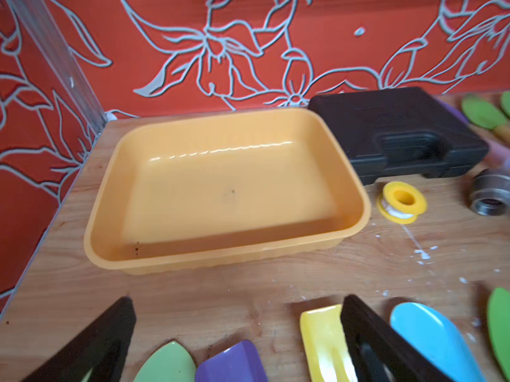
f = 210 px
approach-axis distance from the fingertips to the purple shovel seen at x=235, y=365:
6 centimetres
the purple shovel seen at x=235, y=365 up/down offset (gripper frame):
17 centimetres down
